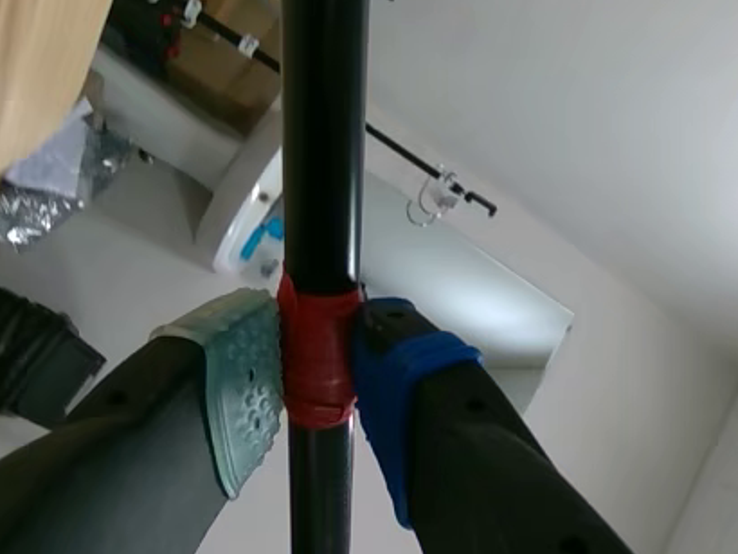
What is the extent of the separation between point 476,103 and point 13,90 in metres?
1.84

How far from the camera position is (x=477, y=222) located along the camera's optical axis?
8.317ft

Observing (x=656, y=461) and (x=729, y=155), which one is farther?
(x=656, y=461)

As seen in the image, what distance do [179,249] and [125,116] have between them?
44.2cm

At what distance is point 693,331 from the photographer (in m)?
2.60

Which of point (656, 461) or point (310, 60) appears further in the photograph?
point (656, 461)

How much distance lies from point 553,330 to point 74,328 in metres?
1.62

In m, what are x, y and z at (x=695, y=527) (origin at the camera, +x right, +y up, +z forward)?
(1.133, -0.871, 2.376)

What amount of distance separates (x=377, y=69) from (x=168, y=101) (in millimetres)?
639

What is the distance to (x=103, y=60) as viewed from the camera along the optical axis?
2.00 metres

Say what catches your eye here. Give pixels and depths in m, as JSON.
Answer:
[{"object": "rod", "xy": [323, 87], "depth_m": 0.102}]

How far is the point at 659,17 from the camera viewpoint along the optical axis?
145.0cm

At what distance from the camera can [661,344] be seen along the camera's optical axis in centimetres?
259.1

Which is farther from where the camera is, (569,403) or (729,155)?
(569,403)

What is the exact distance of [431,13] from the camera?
1.82 m

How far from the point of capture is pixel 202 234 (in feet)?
6.84

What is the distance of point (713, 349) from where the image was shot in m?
2.62

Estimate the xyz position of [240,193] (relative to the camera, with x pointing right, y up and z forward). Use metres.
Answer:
(-0.364, 0.237, 2.019)
